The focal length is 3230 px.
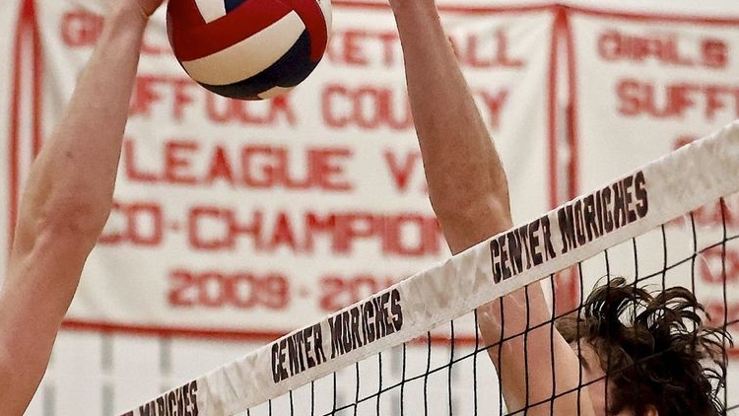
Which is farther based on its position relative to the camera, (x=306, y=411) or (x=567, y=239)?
(x=306, y=411)

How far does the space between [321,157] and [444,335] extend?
4.29 ft

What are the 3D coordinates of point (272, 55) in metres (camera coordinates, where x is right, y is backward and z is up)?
(-0.23, -7.54, 0.36)

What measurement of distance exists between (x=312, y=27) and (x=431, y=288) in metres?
0.83

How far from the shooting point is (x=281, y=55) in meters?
7.57

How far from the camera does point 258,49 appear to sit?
7.46 meters

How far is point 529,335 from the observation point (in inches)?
248

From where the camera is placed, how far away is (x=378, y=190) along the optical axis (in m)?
18.9

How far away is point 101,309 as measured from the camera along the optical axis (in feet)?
59.6

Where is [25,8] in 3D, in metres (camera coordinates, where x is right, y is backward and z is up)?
(-1.98, -18.56, 1.15)

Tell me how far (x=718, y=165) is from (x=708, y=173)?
4 cm

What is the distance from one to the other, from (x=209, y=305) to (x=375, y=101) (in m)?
1.66

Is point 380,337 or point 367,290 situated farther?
point 367,290

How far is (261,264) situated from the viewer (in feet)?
60.7

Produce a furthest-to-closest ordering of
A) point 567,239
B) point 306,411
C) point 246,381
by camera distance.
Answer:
point 306,411, point 246,381, point 567,239

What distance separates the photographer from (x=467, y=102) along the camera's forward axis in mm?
6830

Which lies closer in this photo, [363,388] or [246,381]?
[246,381]

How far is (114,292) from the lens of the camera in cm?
1821

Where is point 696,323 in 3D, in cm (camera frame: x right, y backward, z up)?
(68, -672, -24)

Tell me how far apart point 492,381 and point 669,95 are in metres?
2.22

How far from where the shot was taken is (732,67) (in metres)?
19.9

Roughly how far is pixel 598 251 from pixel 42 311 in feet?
5.15

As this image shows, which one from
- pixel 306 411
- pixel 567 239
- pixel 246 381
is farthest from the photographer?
pixel 306 411
